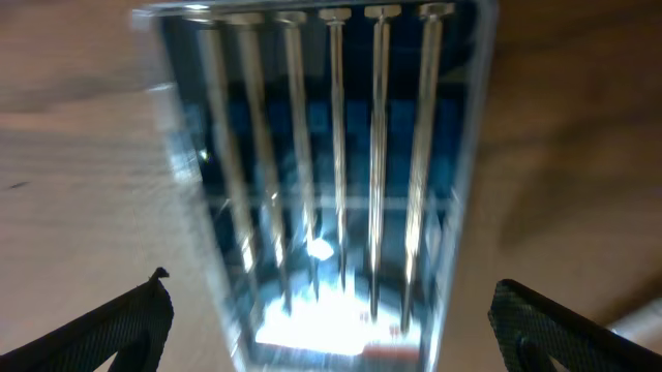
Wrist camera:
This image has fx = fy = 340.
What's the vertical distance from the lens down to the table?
It's 8.2 centimeters up.

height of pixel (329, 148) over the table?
It's 0.0 centimeters up.

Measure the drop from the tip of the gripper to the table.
The drop is 1.8 centimeters.

